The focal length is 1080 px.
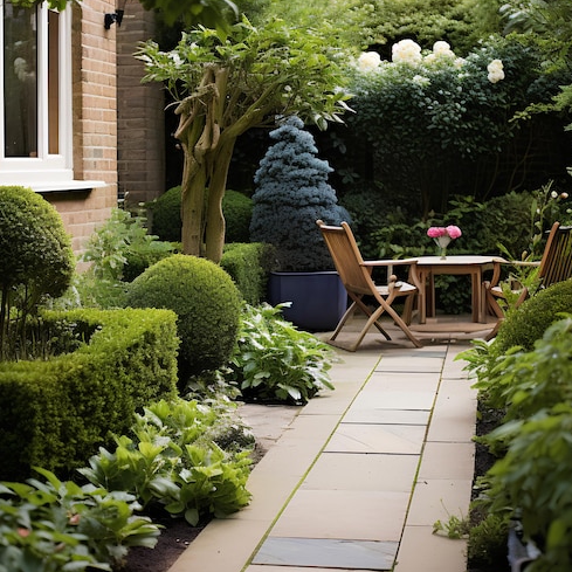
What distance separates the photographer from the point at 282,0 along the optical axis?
38.2 feet

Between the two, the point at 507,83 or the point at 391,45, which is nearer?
the point at 507,83

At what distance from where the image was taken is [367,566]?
12.9ft

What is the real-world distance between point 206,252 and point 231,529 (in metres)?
3.83

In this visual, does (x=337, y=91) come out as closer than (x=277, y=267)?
Yes

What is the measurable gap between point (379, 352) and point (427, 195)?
323 centimetres

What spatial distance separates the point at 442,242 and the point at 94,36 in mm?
3333

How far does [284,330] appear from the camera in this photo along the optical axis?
7640 millimetres

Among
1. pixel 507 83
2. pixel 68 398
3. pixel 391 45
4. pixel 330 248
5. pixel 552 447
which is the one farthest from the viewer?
pixel 391 45

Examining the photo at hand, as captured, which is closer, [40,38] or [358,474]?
[358,474]

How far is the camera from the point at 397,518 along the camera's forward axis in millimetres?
4499

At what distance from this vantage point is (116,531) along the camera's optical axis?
3695mm

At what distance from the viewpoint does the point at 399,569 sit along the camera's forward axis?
3.90m

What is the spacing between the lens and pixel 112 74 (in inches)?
348

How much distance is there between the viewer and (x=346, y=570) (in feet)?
12.8

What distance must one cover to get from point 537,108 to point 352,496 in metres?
7.01

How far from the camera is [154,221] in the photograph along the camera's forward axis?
10.7m

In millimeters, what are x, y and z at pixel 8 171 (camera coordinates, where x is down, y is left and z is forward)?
(-761, 1841, 7153)

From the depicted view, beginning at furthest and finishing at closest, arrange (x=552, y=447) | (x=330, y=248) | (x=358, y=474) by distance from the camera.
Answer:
(x=330, y=248) → (x=358, y=474) → (x=552, y=447)

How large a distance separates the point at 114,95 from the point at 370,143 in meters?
3.53

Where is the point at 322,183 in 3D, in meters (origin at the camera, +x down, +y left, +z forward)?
(-0.97, -0.34, 10.21)

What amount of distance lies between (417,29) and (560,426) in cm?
1188

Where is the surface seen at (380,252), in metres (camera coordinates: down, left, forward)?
(-0.34, -0.96, 10.98)
